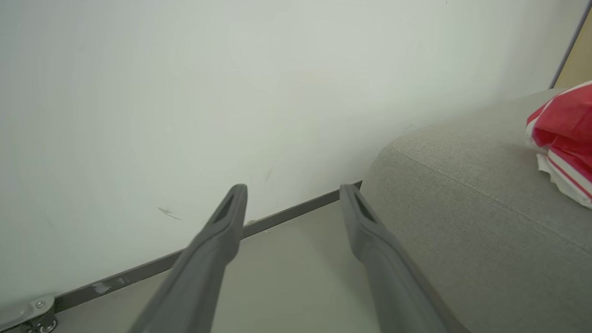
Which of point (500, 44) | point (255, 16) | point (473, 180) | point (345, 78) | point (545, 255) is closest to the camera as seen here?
point (545, 255)

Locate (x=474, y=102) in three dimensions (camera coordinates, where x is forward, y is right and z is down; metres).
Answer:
(1.033, 0.810, -0.290)

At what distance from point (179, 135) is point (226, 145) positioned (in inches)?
4.26

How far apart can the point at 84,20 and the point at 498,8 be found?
1.194 metres

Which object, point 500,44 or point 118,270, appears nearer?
point 118,270

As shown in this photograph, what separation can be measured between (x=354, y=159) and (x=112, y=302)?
812mm

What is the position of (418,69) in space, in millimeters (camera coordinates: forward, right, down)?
(764, 402, -320)

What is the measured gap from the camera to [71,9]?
1.166 feet

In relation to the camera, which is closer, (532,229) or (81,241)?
(532,229)

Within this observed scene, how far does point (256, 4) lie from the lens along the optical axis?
1.553ft

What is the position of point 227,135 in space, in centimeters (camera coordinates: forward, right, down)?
(57.0, -16.4, -7.5)

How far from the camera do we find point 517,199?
31.7 cm

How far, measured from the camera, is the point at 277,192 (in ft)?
2.381

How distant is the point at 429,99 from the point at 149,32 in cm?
88.5

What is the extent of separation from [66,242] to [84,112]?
0.303 m

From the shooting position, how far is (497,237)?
1.044ft

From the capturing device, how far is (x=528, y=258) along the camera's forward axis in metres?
0.288

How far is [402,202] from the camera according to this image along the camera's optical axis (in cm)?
45.1

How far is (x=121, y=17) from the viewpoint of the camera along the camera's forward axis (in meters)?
0.390

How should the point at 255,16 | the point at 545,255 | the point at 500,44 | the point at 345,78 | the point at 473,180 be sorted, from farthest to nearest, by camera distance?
the point at 500,44, the point at 345,78, the point at 255,16, the point at 473,180, the point at 545,255

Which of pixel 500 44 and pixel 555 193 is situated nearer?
pixel 555 193

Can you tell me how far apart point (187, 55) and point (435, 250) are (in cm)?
59.1

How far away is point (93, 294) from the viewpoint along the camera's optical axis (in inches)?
22.26
